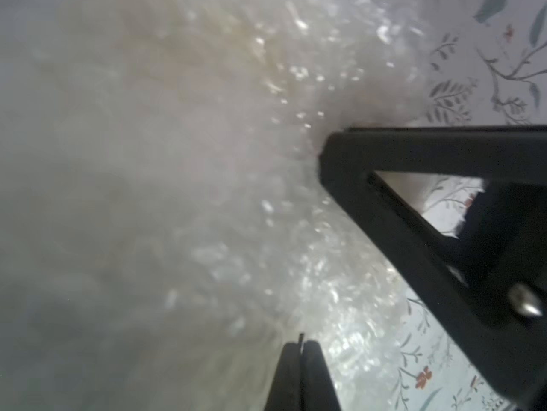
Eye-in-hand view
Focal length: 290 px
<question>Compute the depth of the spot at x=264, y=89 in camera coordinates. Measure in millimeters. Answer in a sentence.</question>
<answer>In camera coordinates, the spot at x=264, y=89 has a depth of 90 mm.</answer>
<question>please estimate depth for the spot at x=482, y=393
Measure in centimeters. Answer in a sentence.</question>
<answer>The z-distance from the camera to the spot at x=482, y=393 is 23.6 cm.</answer>
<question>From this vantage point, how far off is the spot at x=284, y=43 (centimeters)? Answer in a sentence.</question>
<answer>The depth of the spot at x=284, y=43 is 8.8 cm.</answer>
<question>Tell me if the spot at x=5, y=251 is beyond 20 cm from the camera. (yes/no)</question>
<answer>No.</answer>
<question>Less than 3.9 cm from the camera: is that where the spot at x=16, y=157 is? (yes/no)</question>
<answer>No.</answer>
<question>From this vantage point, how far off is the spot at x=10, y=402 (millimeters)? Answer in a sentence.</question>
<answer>Along the camera's viewing axis, the spot at x=10, y=402 is 90 mm out.</answer>
